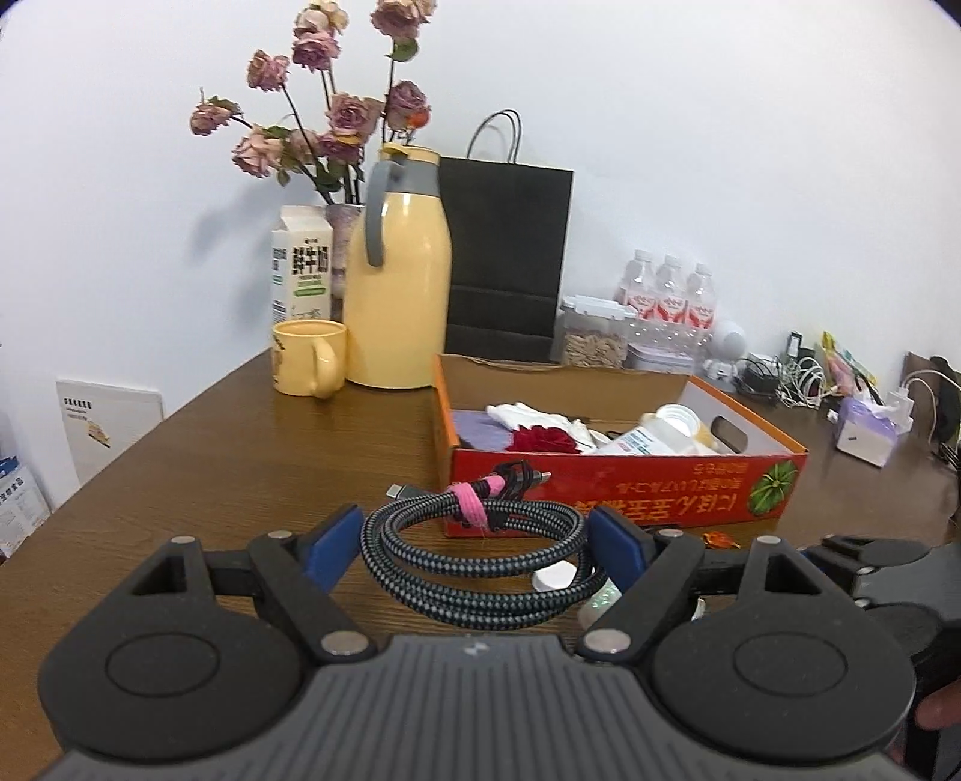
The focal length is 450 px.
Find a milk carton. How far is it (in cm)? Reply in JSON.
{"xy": [301, 237], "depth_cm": 57.5}
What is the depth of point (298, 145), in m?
0.586
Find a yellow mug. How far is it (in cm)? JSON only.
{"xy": [308, 354], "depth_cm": 49.7}
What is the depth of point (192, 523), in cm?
27.1
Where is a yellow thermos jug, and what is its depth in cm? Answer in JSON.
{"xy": [398, 253], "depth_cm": 51.6}
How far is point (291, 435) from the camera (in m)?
0.422
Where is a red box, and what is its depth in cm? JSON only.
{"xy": [749, 486], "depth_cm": 32.9}
